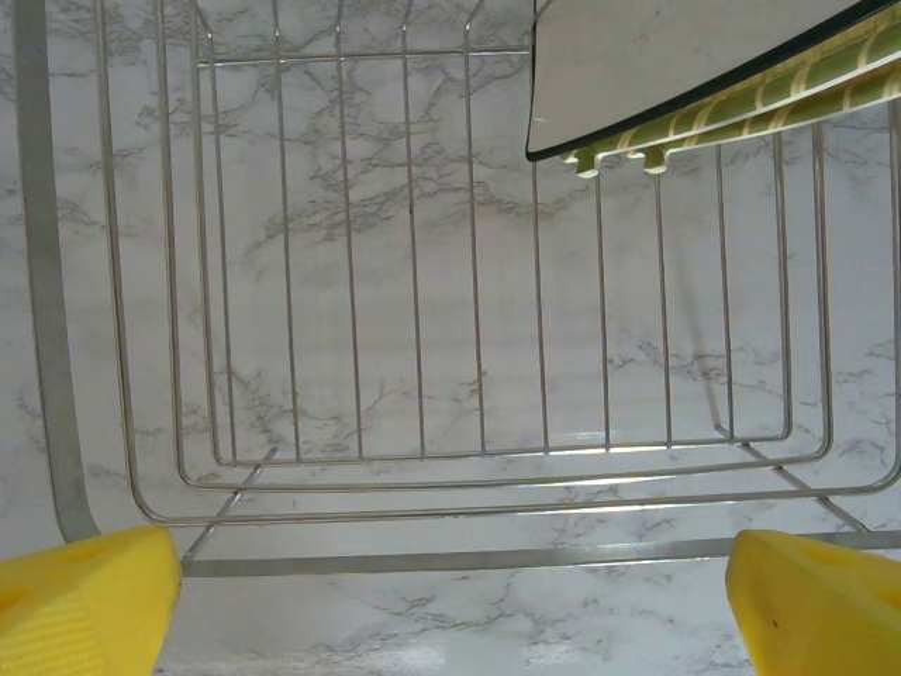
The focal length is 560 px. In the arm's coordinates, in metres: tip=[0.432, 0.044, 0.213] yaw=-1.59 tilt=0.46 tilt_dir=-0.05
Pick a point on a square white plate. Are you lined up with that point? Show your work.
Square white plate: pixel (662, 64)
Going straight down, the gripper lands at: (449, 423)
Error right in the image ≈ 0.075 m
Error up in the image ≈ 0.139 m
Image right, in the arm's axes = (cos(yaw), sin(yaw)) = (cos(-1.59), sin(-1.59)) = (-0.019, -1.000)
Image up, in the arm's axes = (-sin(yaw), cos(yaw)) = (1.000, -0.019)
Move = error right · image right + error up · image up = 0.075 · (-0.019, -1.000) + 0.139 · (1.000, -0.019) = (0.138, -0.078) m
New position = tip + move = (0.432, 0.044) + (0.138, -0.078) = (0.570, -0.034) m
Length of the move = √(0.138² + (-0.078)²) = 0.159 m
Lined up (within 0.02 m)? 0.159 ≥ 0.02, so no
